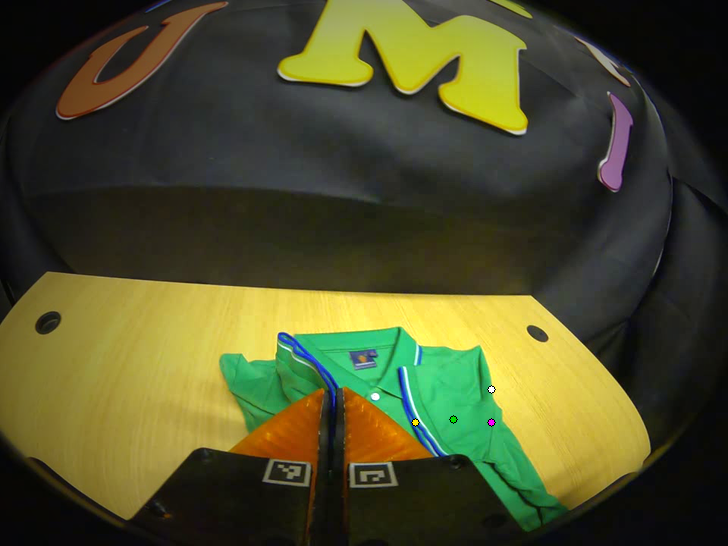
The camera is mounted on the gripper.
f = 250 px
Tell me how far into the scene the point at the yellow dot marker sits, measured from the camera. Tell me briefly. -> The depth is 17.7 cm.
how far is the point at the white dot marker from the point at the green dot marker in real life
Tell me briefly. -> Roughly 8.1 cm.
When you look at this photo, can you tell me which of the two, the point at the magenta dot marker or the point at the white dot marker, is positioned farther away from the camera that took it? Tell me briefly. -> My answer is the point at the white dot marker.
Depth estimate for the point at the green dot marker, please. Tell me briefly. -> Looks like 19.4 cm.
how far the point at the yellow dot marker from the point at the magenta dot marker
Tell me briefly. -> They're about 10.5 cm apart.
